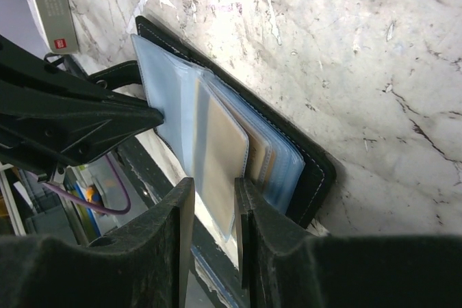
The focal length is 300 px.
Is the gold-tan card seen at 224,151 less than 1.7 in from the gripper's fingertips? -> Yes.
